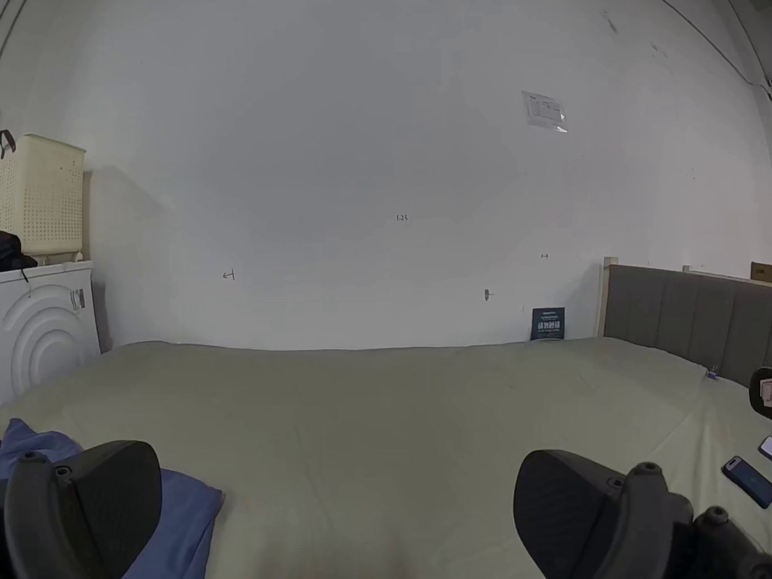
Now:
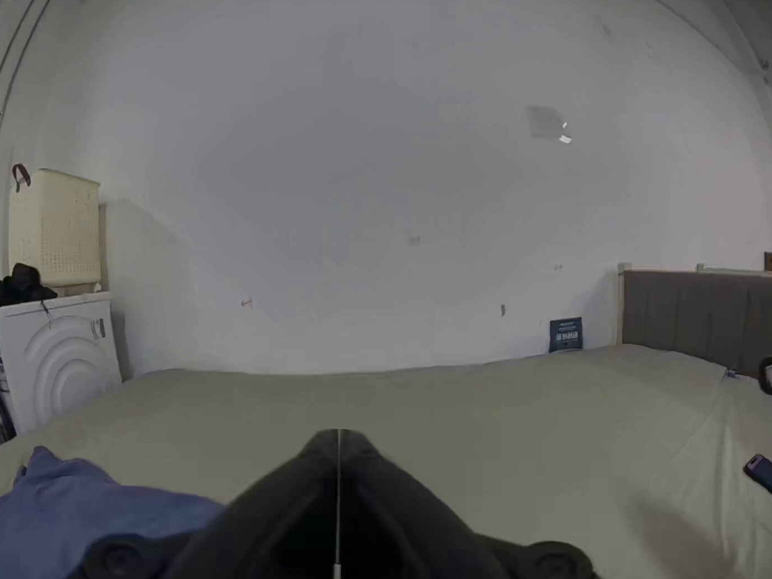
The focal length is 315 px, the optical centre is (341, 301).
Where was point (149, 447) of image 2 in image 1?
[124, 419]
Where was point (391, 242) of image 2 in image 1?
[378, 220]
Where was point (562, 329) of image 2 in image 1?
[545, 318]
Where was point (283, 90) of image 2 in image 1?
[277, 62]
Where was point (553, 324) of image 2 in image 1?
[536, 312]
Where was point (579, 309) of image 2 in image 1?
[563, 300]
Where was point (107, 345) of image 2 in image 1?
[86, 315]
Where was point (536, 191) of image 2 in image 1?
[527, 179]
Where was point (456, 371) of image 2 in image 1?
[436, 353]
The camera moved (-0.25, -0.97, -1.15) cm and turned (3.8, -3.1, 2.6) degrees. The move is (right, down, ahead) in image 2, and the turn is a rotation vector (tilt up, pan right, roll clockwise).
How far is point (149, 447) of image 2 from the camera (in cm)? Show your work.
In image 1: (124, 419)
Lens distortion: too large to triangulate
Depth ≈ 55.8 cm
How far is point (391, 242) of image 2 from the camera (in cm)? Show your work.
In image 1: (378, 220)
Lens distortion: small
With the camera's turn undone = (378, 220) rotated by (-3.8, 3.1, -2.6) degrees = (391, 239)
Disparity in y = 239 - 242 = -3 px, too small to triangulate
Depth ≈ 112.7 cm
